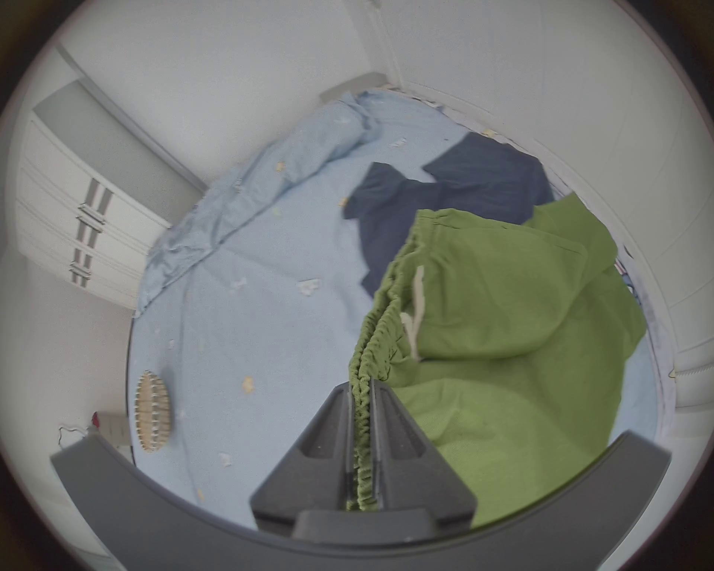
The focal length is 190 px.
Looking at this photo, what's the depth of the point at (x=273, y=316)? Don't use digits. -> fourteen inches
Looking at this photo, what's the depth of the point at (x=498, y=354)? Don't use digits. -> six inches
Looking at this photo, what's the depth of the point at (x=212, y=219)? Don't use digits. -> twenty-two inches
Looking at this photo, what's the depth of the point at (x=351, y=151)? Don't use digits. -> nineteen inches
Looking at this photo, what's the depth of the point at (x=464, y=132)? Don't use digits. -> fourteen inches
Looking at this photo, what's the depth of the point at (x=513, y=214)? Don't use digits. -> ten inches
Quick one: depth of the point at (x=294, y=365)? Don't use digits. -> twelve inches
